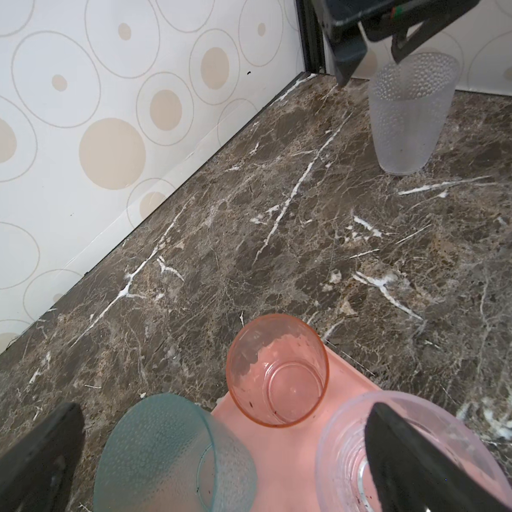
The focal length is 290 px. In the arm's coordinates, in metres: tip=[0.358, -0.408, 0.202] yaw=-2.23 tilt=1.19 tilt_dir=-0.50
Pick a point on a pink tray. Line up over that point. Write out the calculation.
Pink tray: at (283, 449)
Going straight down, the gripper lands at: (308, 473)
Offset right in the picture ≈ -0.018 m
Offset up in the picture ≈ 0.017 m
Picture right, in the arm's axes = (cos(yaw), sin(yaw)) = (cos(-2.23), sin(-2.23)) = (-0.612, -0.790)
Picture up, in the arm's axes = (-sin(yaw), cos(yaw)) = (0.790, -0.612)
Move = offset right × picture right + offset up × picture up = -0.018 × (-0.612, -0.790) + 0.017 × (0.790, -0.612) = (0.024, 0.004) m
New position = tip + move = (0.358, -0.408) + (0.024, 0.004) = (0.382, -0.404) m
Distance to move = √(0.024² + 0.004²) = 0.024 m
Lined up before moving (within 0.02 m)? 0.024 ≥ 0.02, so no
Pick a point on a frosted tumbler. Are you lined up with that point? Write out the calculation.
Frosted tumbler: at (413, 86)
Going straight down, the gripper lands at: (308, 473)
Offset right in the picture ≈ 0.183 m
Offset up in the picture ≈ 0.296 m
Picture right, in the arm's axes = (cos(yaw), sin(yaw)) = (cos(-2.23), sin(-2.23)) = (-0.612, -0.790)
Picture up, in the arm's axes = (-sin(yaw), cos(yaw)) = (0.790, -0.612)
Move = offset right × picture right + offset up × picture up = 0.183 × (-0.612, -0.790) + 0.296 × (0.790, -0.612) = (0.122, -0.326) m
New position = tip + move = (0.358, -0.408) + (0.122, -0.326) = (0.480, -0.734) m
Distance to move = √(0.122² + (-0.326)²) = 0.348 m
Lined up (within 0.02 m)? 0.348 ≥ 0.02, so no
